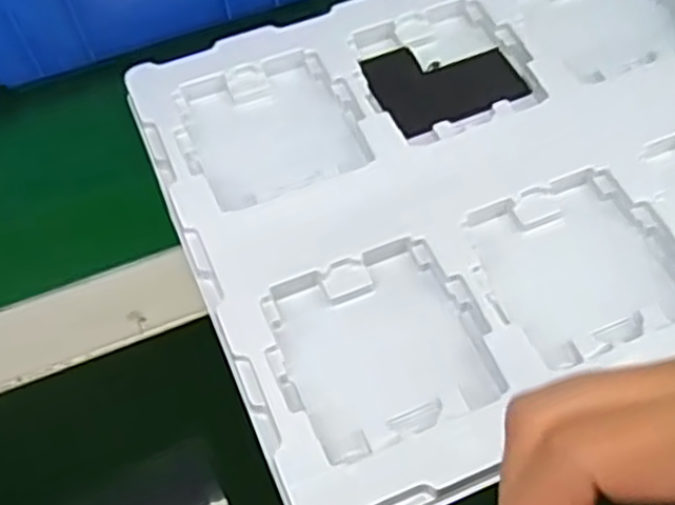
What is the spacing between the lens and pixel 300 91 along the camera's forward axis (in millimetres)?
429

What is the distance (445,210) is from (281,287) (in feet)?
0.29

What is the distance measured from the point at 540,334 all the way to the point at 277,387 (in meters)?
0.12

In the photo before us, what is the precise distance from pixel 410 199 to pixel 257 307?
9.2cm

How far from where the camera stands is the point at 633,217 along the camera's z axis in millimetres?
360

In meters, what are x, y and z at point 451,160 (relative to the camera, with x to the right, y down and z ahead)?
(0.058, -0.045, 0.381)

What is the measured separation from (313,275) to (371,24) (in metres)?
0.17

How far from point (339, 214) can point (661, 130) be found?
17.0 cm

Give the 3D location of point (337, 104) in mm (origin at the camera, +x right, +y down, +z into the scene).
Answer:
(1, -79, 422)

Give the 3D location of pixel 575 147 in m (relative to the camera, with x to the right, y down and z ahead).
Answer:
(0.121, -0.053, 0.383)

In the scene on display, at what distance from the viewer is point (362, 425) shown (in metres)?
0.31

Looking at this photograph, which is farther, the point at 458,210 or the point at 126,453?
the point at 126,453

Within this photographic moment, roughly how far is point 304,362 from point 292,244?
0.06 meters

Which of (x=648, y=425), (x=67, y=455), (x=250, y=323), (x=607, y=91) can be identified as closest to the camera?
(x=648, y=425)

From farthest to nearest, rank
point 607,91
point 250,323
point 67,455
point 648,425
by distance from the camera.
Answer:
point 67,455
point 607,91
point 250,323
point 648,425

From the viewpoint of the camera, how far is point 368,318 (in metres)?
0.35

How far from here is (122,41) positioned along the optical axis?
0.45 m

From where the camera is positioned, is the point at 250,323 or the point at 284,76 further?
the point at 284,76

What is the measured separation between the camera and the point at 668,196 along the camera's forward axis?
1.188ft

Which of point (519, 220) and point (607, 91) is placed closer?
point (519, 220)

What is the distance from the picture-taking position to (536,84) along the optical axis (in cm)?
41.4

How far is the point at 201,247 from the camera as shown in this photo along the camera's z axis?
364 mm

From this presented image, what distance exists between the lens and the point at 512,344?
1.050ft
